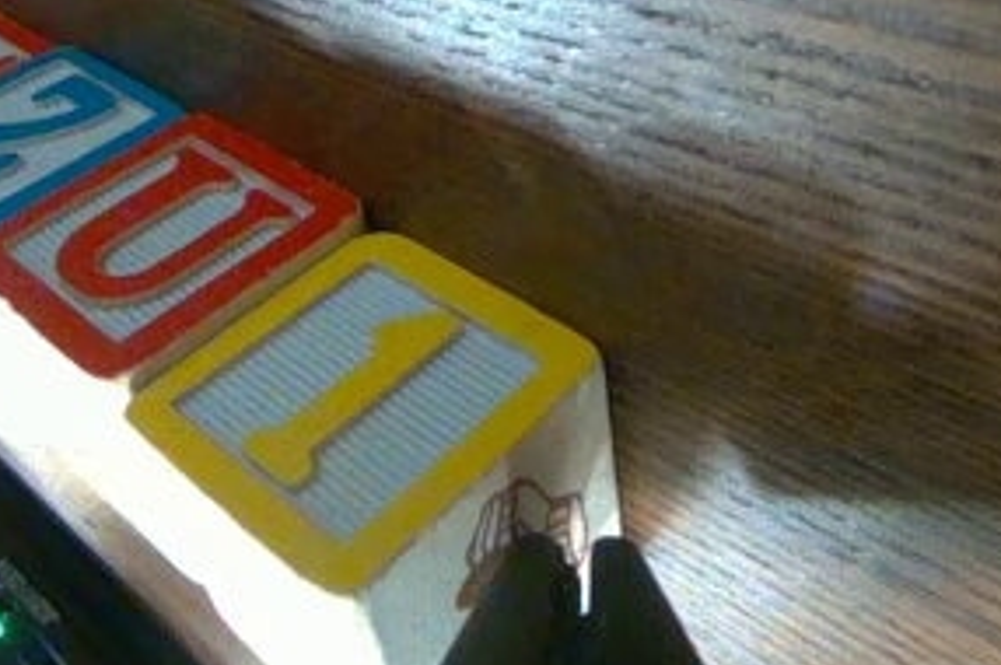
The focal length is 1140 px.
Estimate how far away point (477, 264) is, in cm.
10.3
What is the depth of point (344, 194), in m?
0.112
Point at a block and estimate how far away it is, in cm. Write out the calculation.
Location: (169, 243)
Endpoints: (35, 328), (283, 157)
Apparent span = sqrt((283 - 35)^2 + (328 - 157)^2) = 301 px
True span: about 2.9 cm
Depth = focal length * true span / apparent span = 1140 * 2.9 / 301 = 11.0 cm
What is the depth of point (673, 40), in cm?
7.2
